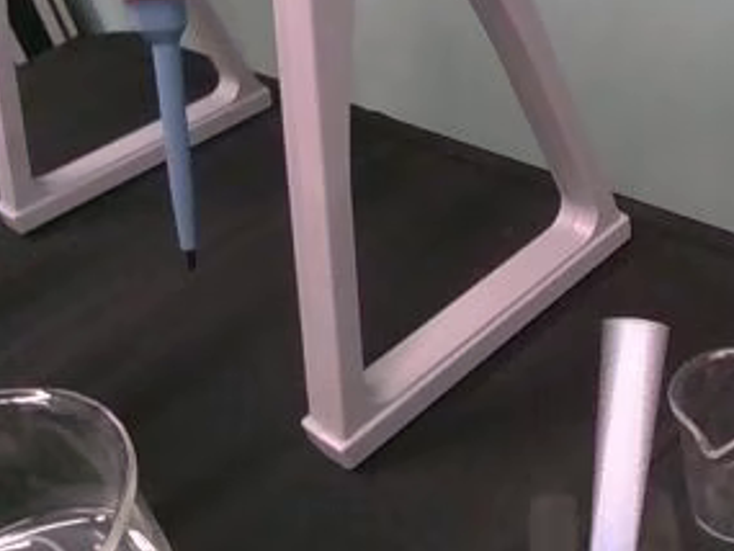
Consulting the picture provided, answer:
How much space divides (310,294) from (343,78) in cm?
7.8

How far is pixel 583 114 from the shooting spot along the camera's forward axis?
0.854 m

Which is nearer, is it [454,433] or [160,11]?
[160,11]

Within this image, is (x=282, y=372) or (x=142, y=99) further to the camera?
(x=142, y=99)

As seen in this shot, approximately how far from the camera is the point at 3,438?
27.4cm

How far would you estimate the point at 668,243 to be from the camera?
43.5cm

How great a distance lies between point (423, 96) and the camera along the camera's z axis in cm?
101.4

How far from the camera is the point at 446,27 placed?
3.028ft

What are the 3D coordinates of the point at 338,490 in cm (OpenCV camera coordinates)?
(-0.9, 7.6, 37.9)

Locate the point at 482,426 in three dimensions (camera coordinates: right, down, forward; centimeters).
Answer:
(4.4, 5.5, 38.3)

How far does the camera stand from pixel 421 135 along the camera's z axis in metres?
0.563

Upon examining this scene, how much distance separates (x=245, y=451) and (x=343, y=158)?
5.23 inches

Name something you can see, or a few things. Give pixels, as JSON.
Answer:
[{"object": "rod", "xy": [614, 505]}]

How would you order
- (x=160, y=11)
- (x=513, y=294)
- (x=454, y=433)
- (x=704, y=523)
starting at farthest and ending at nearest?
1. (x=513, y=294)
2. (x=454, y=433)
3. (x=160, y=11)
4. (x=704, y=523)

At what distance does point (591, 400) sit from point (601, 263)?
0.080 metres

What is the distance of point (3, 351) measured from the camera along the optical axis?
502mm

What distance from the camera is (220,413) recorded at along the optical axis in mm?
429

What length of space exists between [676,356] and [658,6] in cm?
42.2
